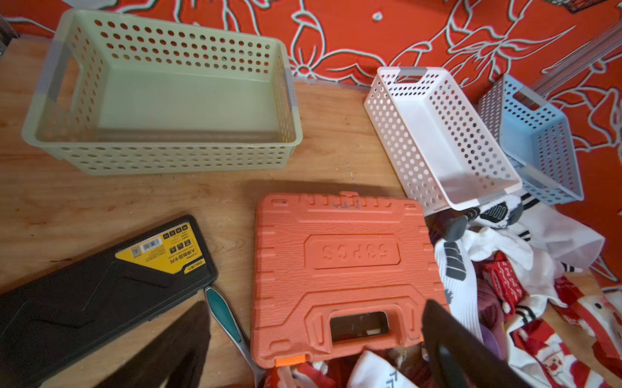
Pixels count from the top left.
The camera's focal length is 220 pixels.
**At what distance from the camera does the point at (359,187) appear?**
409 millimetres

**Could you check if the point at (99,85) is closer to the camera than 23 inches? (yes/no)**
yes

